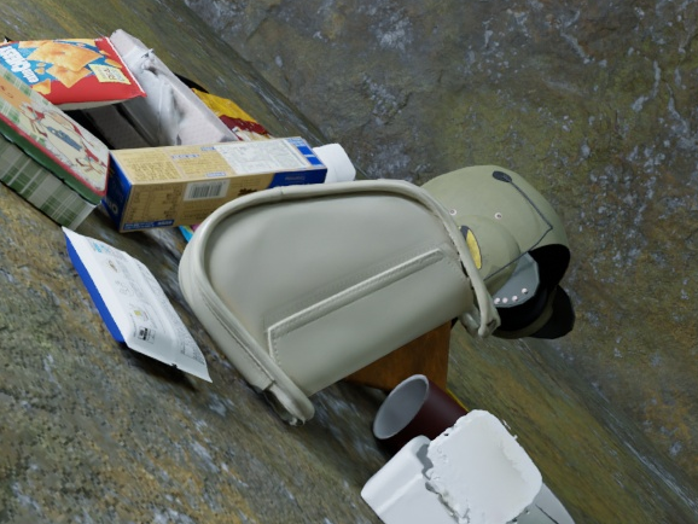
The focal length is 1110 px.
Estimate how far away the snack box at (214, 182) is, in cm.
100.1
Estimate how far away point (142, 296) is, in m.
0.786
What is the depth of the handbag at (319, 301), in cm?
91.9
